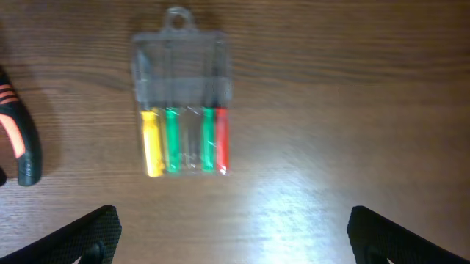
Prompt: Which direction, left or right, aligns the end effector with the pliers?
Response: Left.

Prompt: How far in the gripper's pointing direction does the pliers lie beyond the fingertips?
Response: The pliers: 94 mm.

